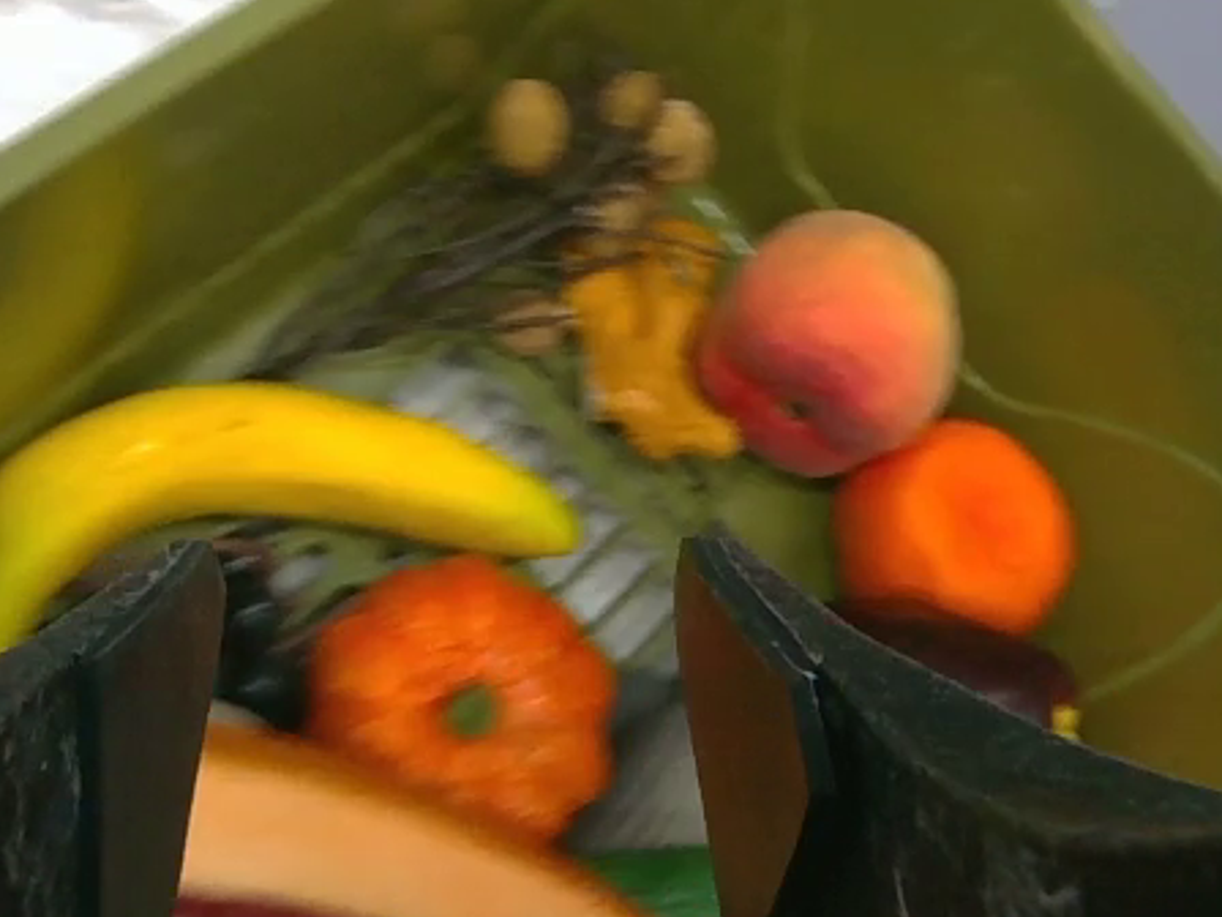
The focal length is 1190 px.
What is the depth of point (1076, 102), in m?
0.30
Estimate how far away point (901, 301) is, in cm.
33.3
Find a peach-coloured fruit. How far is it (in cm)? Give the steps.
Position in the image: (830, 350)
Edge pixels: (737, 420), (935, 257)
Span in pixels = √((935 - 737)² + (420 - 257)²) = 256 px
Real span ≈ 7.4 cm
Distance from the camera = focal length × real span / span in pixels = 1190 × 7.4 / 256 = 34.4 cm
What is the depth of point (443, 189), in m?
0.35
